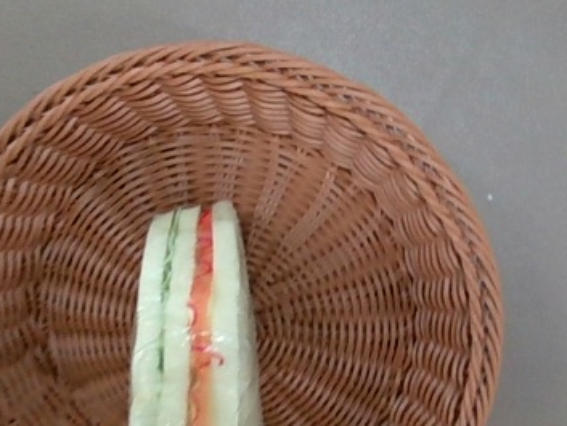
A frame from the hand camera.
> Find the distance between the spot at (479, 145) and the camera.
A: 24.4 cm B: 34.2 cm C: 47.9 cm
B
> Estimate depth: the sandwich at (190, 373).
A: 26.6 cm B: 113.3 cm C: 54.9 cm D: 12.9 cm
A
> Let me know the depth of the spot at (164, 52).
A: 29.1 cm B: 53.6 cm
A
